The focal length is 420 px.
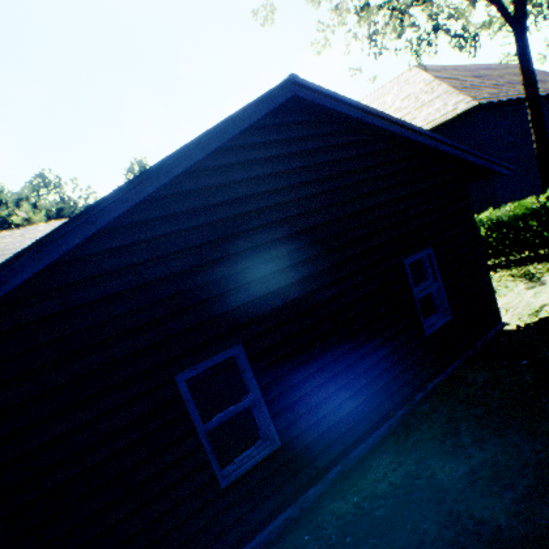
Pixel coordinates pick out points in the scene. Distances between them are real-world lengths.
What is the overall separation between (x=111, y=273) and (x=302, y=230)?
2.98m

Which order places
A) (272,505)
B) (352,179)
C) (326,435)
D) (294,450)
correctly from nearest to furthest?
(272,505) < (294,450) < (326,435) < (352,179)

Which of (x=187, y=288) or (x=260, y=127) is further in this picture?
(x=260, y=127)

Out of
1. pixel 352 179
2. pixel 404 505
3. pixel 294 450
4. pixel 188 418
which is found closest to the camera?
pixel 404 505

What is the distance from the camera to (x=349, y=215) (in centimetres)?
737

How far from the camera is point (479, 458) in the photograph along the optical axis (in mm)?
4727

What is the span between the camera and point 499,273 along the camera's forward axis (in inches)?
522

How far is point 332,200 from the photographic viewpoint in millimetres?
7178

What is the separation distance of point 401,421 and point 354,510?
2.60 meters

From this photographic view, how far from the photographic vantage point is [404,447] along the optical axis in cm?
595

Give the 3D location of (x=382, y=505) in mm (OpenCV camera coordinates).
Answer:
(1240, 2658, 4466)

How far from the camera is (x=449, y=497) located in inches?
169

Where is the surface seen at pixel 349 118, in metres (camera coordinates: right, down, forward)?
(1.22, -2.47, 7.06)

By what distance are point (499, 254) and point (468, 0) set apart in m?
9.28

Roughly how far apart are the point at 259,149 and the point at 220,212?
4.11 ft

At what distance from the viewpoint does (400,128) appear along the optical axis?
304 inches

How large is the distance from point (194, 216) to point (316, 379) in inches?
118

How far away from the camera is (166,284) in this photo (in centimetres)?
523

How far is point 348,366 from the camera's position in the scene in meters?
6.77

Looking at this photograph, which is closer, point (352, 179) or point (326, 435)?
point (326, 435)

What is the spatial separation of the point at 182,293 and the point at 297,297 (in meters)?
1.84

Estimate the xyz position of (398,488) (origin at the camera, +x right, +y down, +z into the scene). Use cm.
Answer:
(148, 257, 467)

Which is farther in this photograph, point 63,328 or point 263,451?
point 263,451
